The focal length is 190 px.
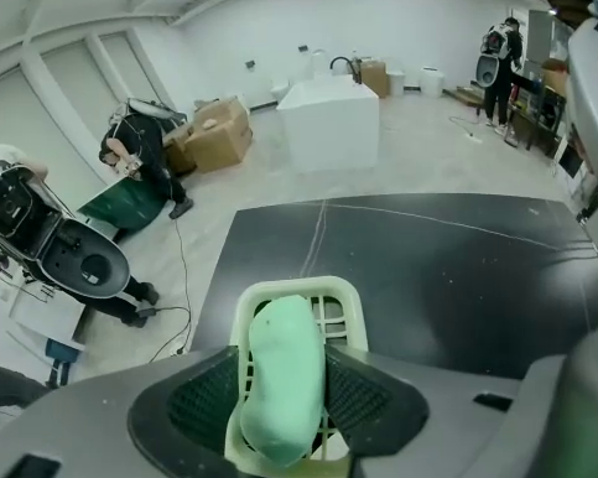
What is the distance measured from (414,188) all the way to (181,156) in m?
2.636

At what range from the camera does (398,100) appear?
2.888 metres

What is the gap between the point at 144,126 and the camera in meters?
1.175

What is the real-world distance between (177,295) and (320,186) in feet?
4.513

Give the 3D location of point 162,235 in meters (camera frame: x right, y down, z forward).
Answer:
(-1.299, -0.053, 1.521)

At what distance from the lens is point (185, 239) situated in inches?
55.95

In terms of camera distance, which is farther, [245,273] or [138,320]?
[138,320]

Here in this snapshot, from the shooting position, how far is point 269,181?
1.730 m

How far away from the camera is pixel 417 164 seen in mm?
1578

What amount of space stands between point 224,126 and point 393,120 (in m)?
2.178

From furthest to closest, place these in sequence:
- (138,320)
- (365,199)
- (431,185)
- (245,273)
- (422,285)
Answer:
1. (431,185)
2. (138,320)
3. (365,199)
4. (245,273)
5. (422,285)

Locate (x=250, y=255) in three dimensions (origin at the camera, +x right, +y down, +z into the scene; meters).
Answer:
(-0.045, 0.015, 0.168)

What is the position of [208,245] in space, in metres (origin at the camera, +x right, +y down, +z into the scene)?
(-0.685, 0.044, 1.317)

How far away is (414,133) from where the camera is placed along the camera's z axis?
198.1 centimetres

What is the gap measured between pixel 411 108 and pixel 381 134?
1.380 m

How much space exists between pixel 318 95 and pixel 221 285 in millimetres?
1744

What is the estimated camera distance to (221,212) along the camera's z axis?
155.9 cm

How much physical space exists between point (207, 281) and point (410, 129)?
2.772 meters

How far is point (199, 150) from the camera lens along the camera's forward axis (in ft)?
6.397

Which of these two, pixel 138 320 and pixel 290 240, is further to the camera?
pixel 138 320

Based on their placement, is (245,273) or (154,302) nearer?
(245,273)

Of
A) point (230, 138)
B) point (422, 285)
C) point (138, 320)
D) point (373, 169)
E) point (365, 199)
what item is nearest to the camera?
point (422, 285)

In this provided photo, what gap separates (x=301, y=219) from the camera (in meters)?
0.183
